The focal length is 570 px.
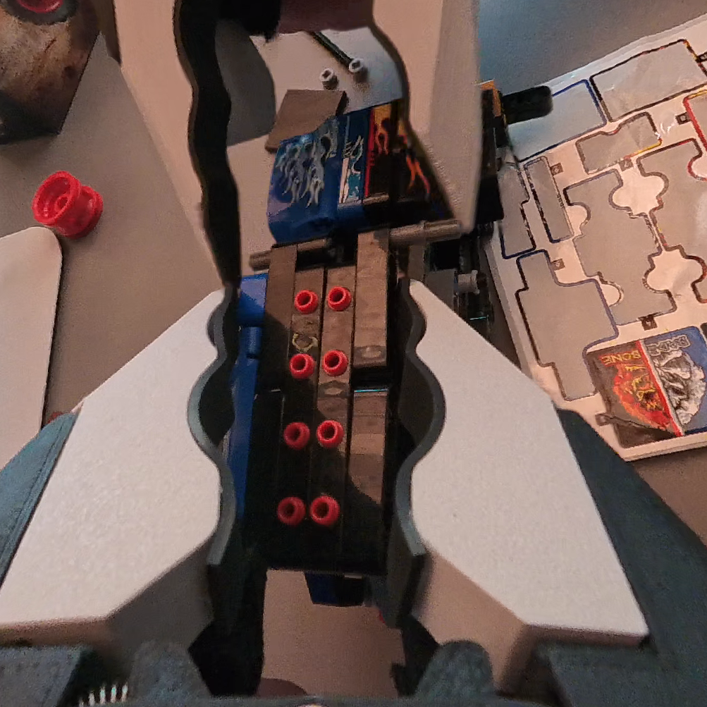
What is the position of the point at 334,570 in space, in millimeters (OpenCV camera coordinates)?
(-4, 43, 111)

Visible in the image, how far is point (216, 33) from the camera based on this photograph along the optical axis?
0.16 m

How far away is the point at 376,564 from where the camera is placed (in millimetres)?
109

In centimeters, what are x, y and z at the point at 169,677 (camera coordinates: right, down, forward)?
(-1.9, 3.3, 5.6)

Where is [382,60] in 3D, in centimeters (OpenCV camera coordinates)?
(1.2, -13.3, 25.9)

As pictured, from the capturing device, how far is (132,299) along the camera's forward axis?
0.28 metres

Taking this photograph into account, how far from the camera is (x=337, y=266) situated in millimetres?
137

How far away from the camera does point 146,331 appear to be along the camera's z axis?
0.27 m

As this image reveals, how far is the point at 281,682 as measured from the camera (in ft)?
0.64

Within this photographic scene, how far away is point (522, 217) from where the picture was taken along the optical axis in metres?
0.21

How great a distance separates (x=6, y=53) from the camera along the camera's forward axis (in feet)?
0.99

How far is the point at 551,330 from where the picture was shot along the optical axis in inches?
7.76
